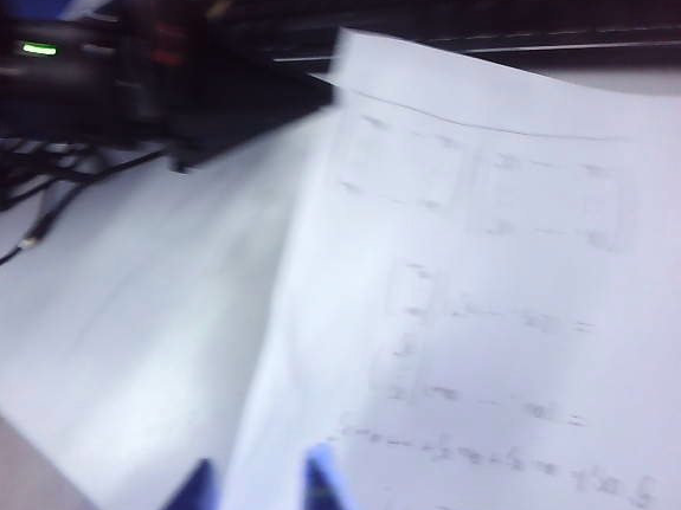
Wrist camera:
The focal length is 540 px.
Which way to the paper at 474,327 from the tool tip, left or right? Reply in plain English.
That's right.
Would the gripper still be short of the paper at 474,327 after advancing 7cm in the direction it points? Write 1 for yes and 0 for no.
1
